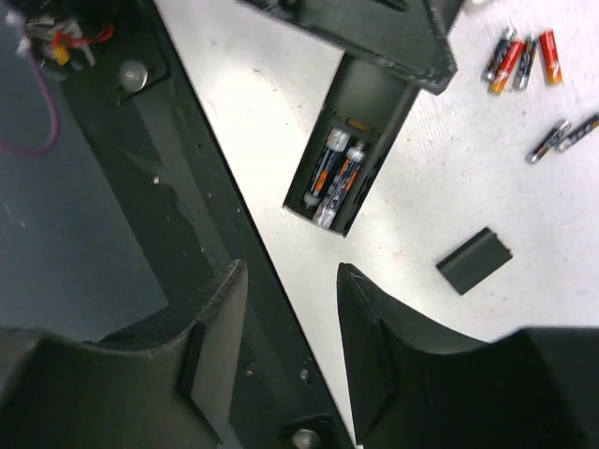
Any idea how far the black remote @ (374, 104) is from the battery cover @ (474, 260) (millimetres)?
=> roughly 243 millimetres
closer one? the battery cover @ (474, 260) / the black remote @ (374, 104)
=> the black remote
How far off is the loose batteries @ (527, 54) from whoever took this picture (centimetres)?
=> roughly 30.5 centimetres
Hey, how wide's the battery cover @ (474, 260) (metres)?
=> roughly 0.038 metres
